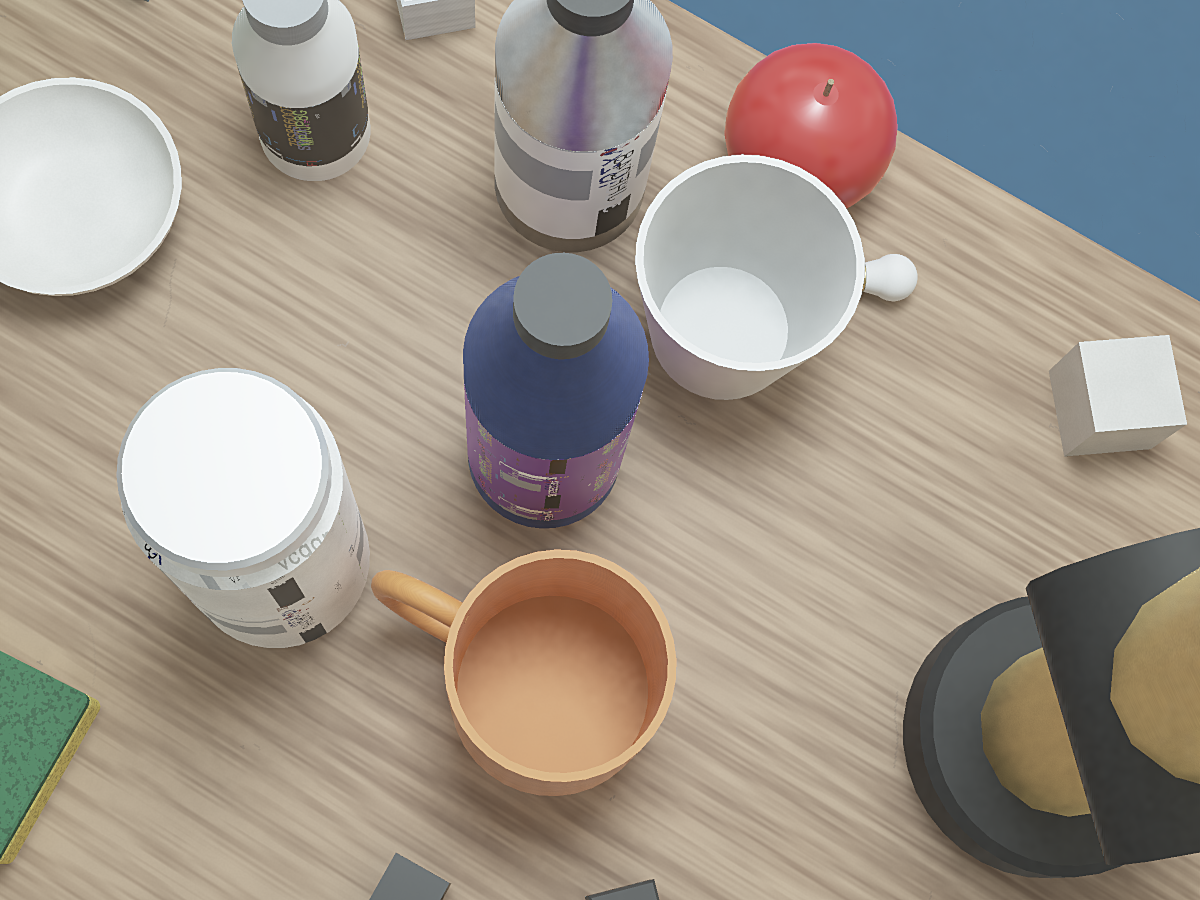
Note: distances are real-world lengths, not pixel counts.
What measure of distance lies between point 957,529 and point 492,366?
0.238m

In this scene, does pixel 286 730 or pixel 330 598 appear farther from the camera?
pixel 286 730

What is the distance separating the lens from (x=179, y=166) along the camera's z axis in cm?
67.0

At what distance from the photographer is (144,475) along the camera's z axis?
20.13 inches

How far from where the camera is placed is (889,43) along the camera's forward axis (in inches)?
64.16

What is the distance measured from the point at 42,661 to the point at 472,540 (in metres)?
0.172

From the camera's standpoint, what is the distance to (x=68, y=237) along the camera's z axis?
2.245 ft

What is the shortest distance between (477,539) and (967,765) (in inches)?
8.22

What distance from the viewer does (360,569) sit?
62.6 centimetres

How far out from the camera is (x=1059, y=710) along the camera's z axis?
0.538 meters

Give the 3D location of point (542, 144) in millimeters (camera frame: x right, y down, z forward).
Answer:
(-21, -112, 608)

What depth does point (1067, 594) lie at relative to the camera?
494 millimetres

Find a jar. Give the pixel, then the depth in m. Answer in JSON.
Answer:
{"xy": [245, 506], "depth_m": 0.511}

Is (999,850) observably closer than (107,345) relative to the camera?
Yes

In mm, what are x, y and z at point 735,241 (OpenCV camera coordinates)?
(56, -86, 681)

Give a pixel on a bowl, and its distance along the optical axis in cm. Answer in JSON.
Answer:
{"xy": [81, 185], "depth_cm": 69.1}

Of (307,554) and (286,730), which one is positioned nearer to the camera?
(307,554)

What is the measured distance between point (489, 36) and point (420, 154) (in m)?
0.064

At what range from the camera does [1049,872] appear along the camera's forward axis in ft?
2.015
